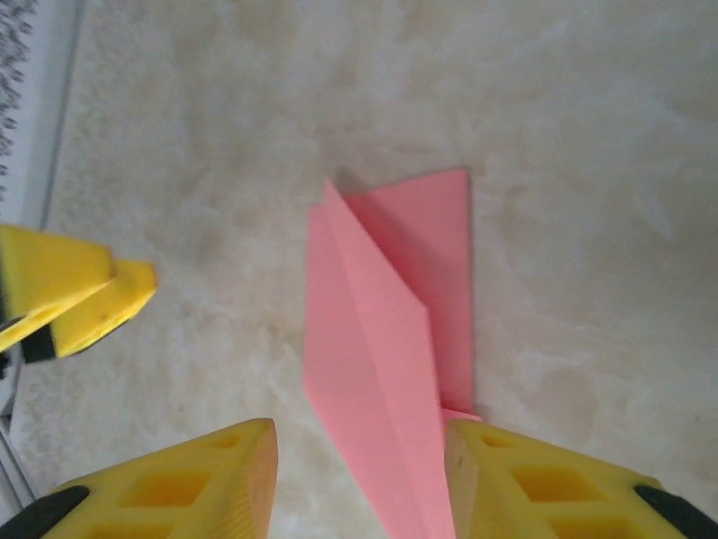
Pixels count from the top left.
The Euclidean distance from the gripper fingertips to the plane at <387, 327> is 11.2 cm.
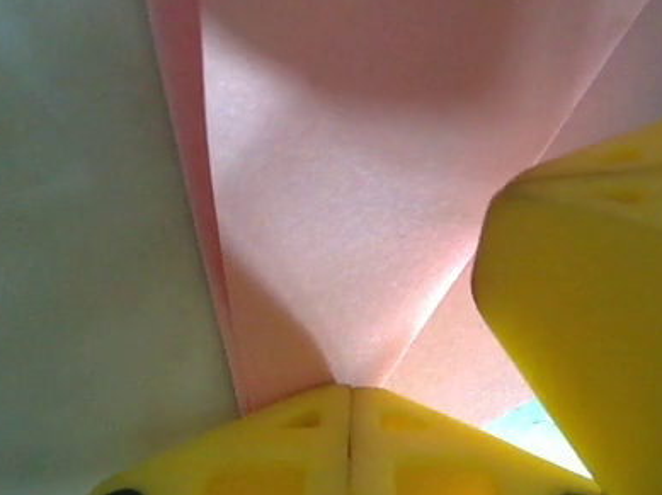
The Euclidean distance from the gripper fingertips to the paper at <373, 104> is 4.6 cm.
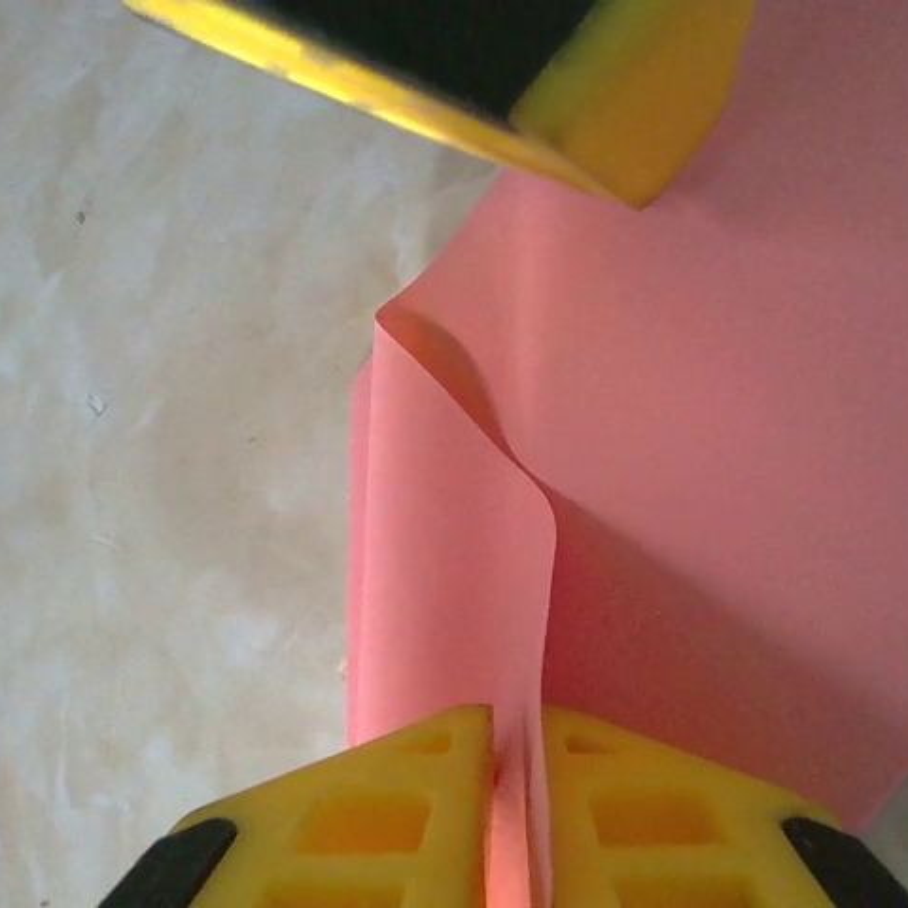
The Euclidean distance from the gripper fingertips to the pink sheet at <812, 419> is 5.5 cm.
